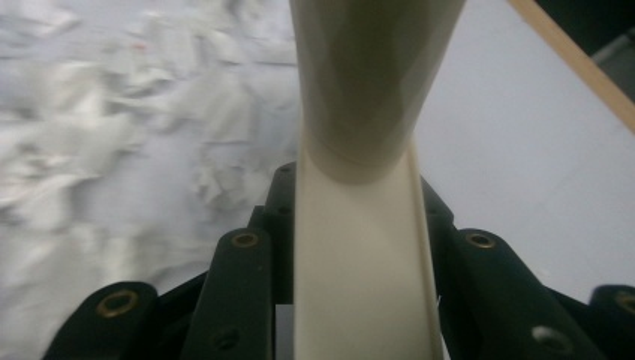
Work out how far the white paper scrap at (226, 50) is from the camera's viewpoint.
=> It's 6.8 inches away.
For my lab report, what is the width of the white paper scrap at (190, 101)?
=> Just about 0.5 inches.
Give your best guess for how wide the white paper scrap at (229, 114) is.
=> Probably around 0.8 inches.
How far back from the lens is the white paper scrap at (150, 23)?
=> Approximately 6.4 inches.
